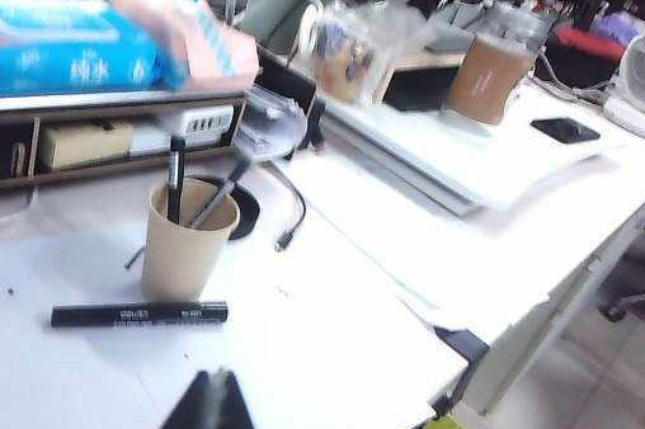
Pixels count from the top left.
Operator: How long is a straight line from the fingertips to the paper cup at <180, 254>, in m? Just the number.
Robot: 0.357
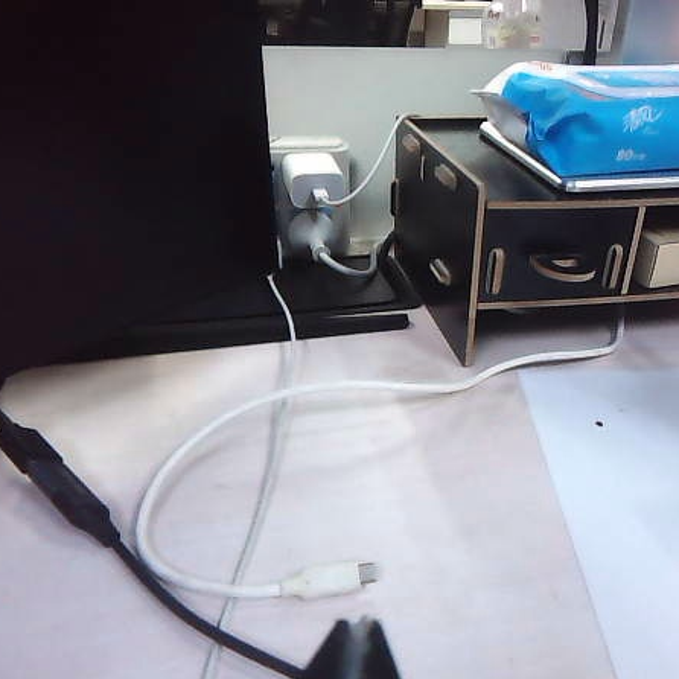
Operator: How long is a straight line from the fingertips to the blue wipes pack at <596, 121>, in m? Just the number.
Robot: 0.371
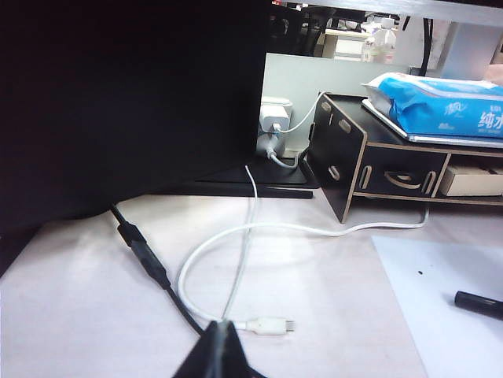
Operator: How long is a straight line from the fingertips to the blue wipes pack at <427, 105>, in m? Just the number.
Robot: 0.384
